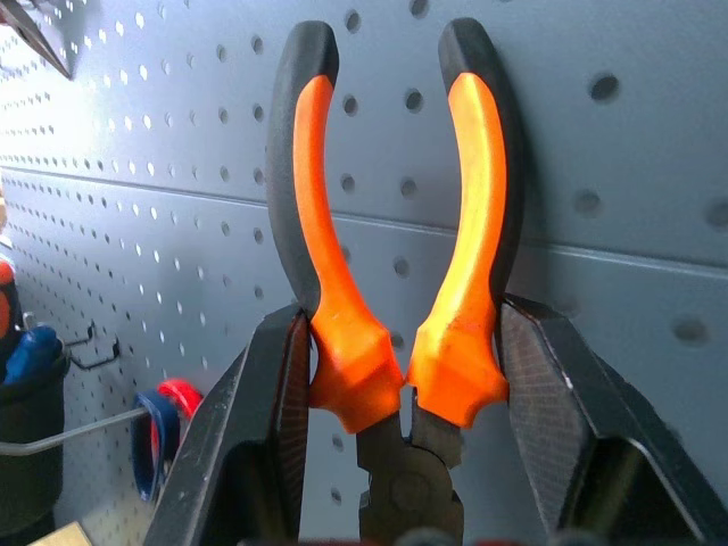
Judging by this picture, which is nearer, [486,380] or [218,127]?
[486,380]

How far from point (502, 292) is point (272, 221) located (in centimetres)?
4.9

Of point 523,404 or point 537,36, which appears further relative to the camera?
point 537,36

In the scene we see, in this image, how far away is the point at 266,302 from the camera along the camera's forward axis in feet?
0.619

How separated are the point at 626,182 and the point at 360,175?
0.078 meters

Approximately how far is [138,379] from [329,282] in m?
0.269

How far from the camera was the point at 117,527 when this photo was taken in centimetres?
38.9

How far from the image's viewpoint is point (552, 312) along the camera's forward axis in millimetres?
87

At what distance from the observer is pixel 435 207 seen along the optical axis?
0.131m

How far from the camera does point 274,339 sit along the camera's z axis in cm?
7.8

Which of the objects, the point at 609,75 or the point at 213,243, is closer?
the point at 609,75

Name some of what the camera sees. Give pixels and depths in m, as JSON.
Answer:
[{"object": "pliers", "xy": [480, 216], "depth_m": 0.090}]

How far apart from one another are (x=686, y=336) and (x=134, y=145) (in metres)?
0.263

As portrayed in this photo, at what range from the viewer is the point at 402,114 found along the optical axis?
0.133 meters

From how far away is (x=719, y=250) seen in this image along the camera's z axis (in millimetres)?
90

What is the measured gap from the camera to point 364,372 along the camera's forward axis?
8.4cm

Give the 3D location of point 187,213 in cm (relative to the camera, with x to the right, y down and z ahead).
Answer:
(-8.6, -3.0, 22.3)

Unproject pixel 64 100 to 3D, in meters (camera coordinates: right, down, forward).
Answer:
(-0.207, -0.121, 0.308)
